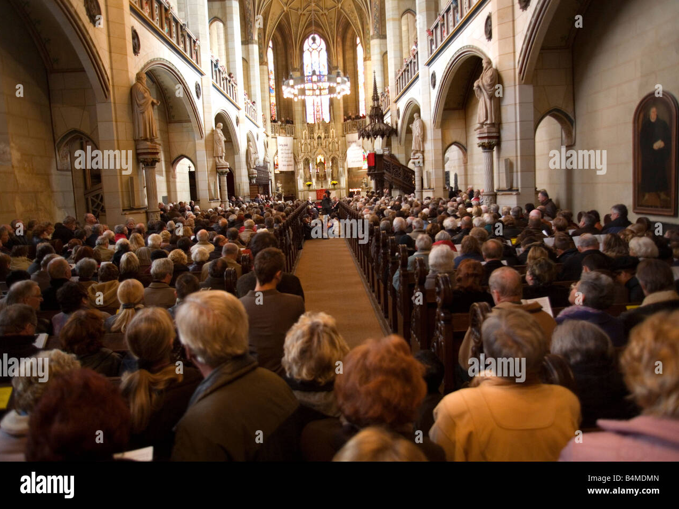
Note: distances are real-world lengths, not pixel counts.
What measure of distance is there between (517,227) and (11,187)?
32.2ft

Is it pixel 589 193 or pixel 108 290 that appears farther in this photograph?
pixel 589 193

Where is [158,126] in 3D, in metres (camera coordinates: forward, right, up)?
(16.52, -5.99, 4.24)

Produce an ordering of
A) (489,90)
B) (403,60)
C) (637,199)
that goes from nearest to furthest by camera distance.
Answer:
(637,199) < (489,90) < (403,60)

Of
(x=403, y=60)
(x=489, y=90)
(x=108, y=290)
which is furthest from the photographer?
(x=403, y=60)

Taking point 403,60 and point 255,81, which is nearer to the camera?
point 403,60

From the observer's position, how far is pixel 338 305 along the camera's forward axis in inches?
326

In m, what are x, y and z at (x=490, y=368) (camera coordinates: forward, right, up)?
(2.03, 0.61, -0.46)

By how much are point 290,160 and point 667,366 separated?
3806 centimetres

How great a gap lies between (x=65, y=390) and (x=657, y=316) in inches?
70.7

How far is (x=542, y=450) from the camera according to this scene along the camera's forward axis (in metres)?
1.89

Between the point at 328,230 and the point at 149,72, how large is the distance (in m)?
7.91

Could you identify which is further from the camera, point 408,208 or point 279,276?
point 408,208

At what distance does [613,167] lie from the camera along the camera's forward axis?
1013cm

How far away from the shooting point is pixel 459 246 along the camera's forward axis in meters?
7.41

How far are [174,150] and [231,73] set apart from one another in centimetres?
803

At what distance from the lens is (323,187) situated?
38.3 metres

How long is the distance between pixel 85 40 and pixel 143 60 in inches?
100

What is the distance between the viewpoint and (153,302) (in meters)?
4.66

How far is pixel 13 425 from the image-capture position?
1.88 metres

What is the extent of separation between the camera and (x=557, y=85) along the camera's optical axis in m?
11.7

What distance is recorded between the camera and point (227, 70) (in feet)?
80.4

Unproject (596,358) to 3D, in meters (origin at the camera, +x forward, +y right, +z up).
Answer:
(2.24, 1.15, -0.47)
